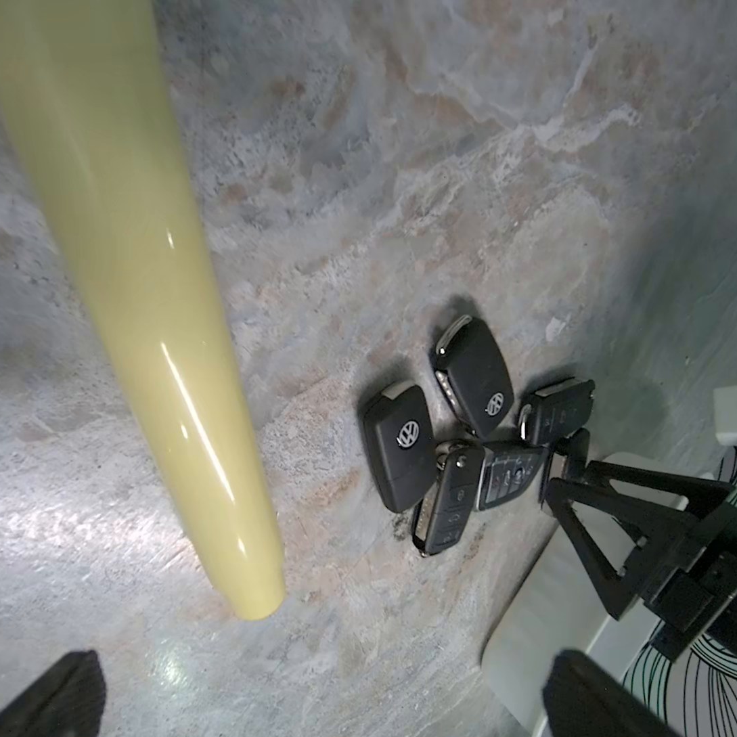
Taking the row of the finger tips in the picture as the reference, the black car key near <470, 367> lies above it.
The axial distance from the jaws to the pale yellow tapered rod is 4 centimeters.
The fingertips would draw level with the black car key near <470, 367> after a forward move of 14 centimeters.
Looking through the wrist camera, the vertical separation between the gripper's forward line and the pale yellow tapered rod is 11 centimeters up.
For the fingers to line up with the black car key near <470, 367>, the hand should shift 7 centimeters to the right.
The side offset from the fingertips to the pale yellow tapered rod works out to 5 centimeters to the left.
